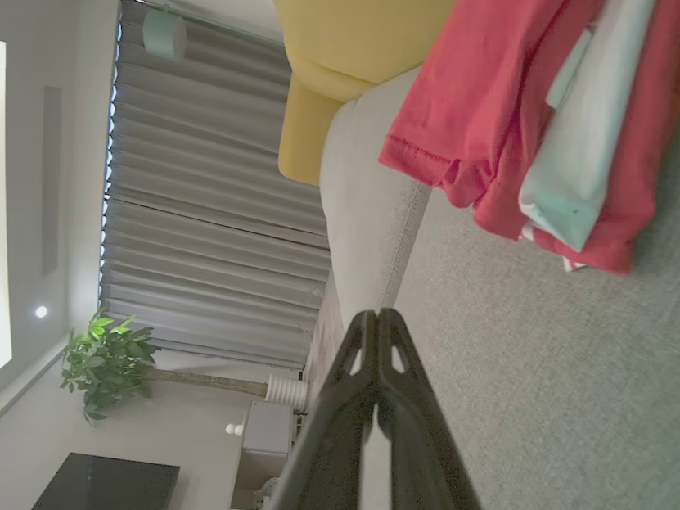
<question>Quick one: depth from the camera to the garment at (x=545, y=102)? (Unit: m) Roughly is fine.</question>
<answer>0.15 metres from the camera.</answer>
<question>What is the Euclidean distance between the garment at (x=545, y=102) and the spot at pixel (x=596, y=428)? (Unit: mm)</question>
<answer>About 121 millimetres.</answer>
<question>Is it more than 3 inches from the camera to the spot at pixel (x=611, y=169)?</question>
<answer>Yes</answer>
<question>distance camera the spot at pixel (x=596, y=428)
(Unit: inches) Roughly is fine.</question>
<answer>Around 5 inches.</answer>
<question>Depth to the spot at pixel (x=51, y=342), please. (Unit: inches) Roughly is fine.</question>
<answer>That's 152 inches.</answer>
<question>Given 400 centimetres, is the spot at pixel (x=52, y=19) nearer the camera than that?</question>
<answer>Yes</answer>
